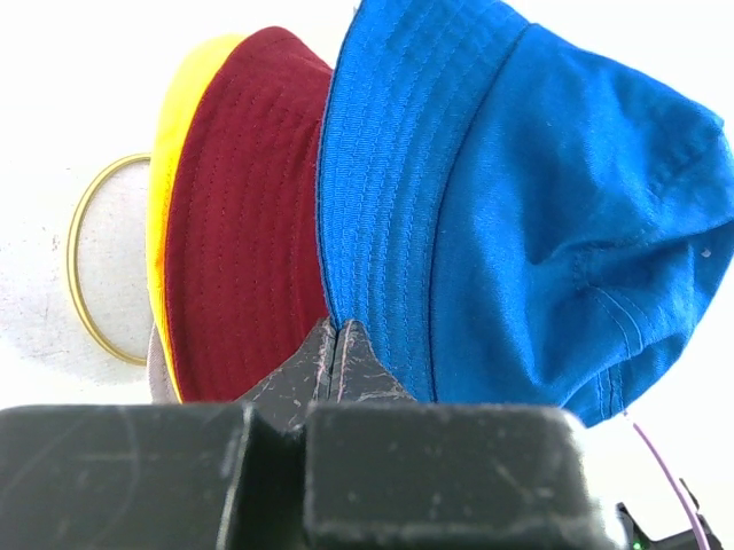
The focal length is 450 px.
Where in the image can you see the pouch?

no pouch in view

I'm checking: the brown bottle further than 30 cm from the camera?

not in view

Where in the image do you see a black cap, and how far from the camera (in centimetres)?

black cap not found

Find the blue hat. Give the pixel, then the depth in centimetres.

(516, 206), 19.2 cm

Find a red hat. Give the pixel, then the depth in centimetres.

(252, 206), 18.2 cm

